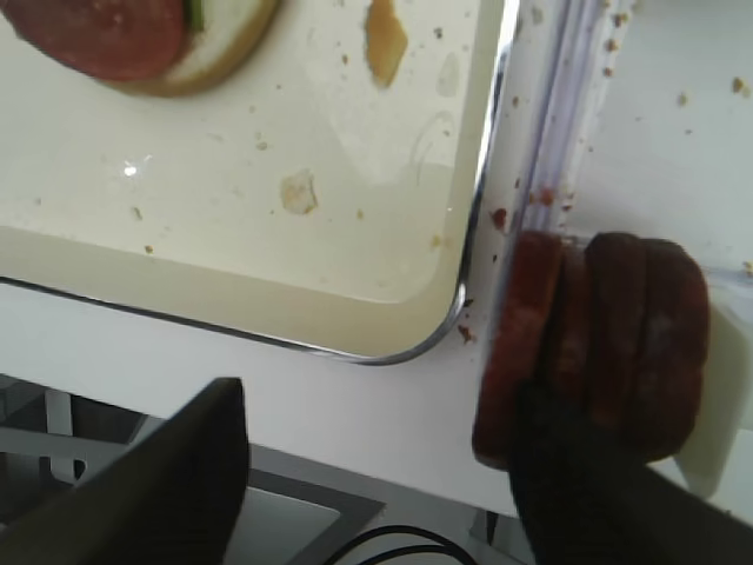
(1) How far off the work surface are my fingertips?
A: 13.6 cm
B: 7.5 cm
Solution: B
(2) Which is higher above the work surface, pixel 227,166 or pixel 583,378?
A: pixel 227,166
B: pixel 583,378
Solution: B
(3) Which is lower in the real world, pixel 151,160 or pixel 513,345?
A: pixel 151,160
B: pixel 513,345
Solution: A
